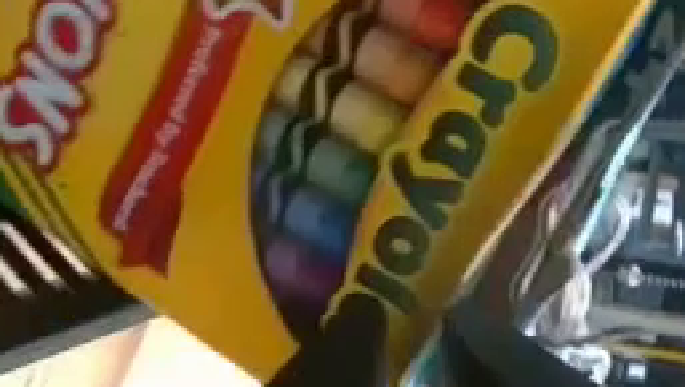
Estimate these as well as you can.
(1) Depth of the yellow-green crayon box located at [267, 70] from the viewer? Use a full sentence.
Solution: In this image, the depth of the yellow-green crayon box located at [267, 70] is roughly 11.4 centimetres.
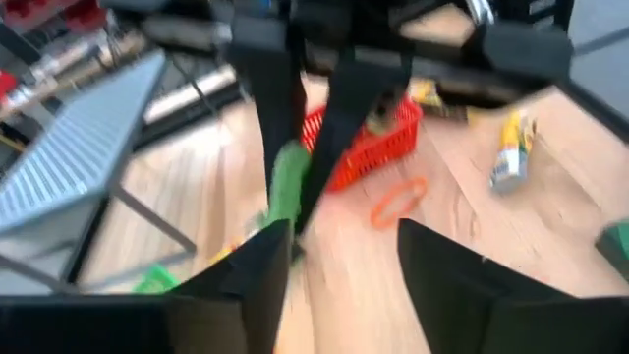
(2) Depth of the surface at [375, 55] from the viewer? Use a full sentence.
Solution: In this image, the depth of the surface at [375, 55] is roughly 13.3 centimetres.
